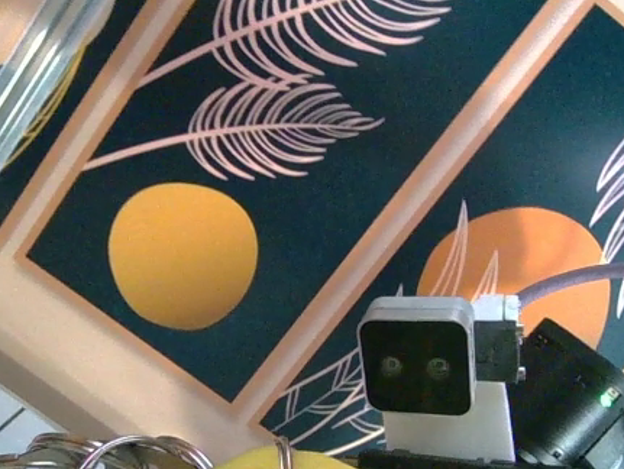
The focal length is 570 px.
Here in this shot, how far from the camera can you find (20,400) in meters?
0.603

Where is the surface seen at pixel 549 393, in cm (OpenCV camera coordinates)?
(11.3, 7.6, 27.5)

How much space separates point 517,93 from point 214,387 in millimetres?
490

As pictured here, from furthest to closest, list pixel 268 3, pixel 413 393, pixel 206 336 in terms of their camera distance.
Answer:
pixel 206 336, pixel 268 3, pixel 413 393

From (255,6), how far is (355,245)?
0.288m

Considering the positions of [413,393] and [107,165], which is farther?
[107,165]

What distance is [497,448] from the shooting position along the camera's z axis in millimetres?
221

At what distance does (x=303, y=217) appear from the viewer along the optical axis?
2.200ft

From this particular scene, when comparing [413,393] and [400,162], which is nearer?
[413,393]

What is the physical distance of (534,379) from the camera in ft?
0.918

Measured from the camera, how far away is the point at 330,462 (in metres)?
0.083

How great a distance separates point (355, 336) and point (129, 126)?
361 millimetres

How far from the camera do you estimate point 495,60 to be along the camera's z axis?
65.3 cm

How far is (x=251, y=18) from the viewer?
0.642m

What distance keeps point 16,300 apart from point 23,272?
0.119 ft

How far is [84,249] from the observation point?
668 millimetres

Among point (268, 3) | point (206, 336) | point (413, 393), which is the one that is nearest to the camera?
point (413, 393)

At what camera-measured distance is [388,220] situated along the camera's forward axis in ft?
2.208

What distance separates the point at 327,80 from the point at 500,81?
19.0 cm

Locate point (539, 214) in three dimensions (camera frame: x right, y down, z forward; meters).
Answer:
(0.260, -0.021, 0.676)

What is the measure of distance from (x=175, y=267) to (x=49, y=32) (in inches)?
11.44

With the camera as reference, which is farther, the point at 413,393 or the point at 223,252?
the point at 223,252

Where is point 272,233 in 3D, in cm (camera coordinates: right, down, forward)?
(-4.6, 0.0, 67.2)
